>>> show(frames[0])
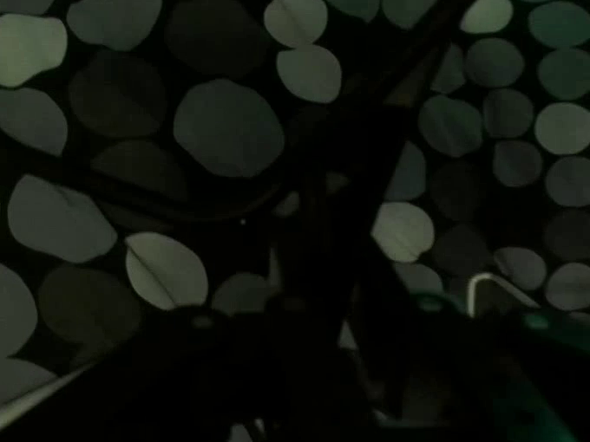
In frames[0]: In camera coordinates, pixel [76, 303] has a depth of 510 mm.
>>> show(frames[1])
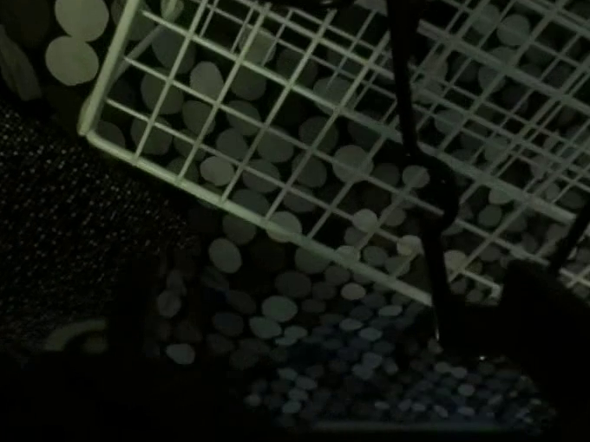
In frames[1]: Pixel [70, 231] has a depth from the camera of 676 mm.
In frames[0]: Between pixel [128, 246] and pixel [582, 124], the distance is 360 mm.
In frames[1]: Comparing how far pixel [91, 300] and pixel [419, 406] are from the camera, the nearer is pixel [91, 300].
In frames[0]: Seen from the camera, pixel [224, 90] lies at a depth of 500 mm.
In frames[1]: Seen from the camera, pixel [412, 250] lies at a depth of 795 mm.
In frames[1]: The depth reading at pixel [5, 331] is 737 mm.
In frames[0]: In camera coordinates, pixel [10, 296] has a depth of 501 mm.
